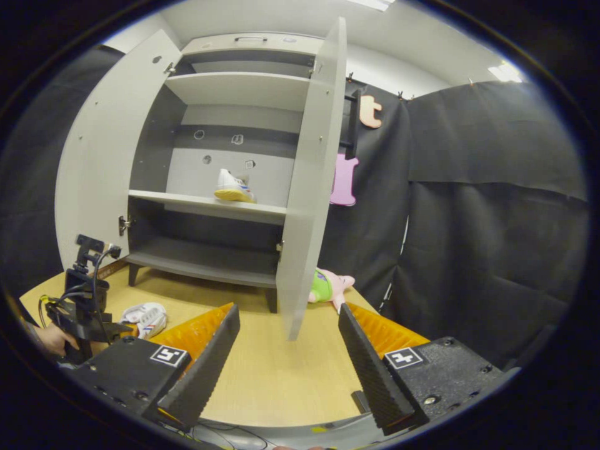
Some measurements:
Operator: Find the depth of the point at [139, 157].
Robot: 416 mm.
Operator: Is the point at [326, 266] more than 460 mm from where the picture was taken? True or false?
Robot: True.
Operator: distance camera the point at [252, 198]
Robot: 518 mm.
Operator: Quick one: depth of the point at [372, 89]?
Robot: 1005 mm.
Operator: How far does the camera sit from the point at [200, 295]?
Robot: 510 mm.
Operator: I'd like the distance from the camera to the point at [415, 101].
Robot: 955 mm.
